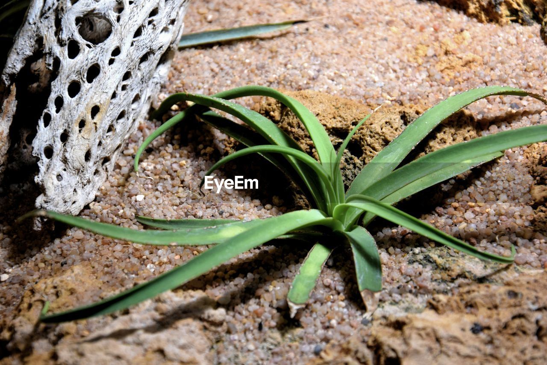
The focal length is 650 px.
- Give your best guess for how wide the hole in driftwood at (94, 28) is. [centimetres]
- About 2 centimetres across.
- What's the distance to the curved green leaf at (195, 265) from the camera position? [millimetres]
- 306 millimetres or so.
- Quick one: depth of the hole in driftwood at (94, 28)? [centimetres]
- Its depth is about 38 centimetres.
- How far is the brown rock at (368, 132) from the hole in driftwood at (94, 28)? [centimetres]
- About 17 centimetres, straight-line.
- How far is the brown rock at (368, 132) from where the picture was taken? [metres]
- It's roughly 0.38 metres from the lens.
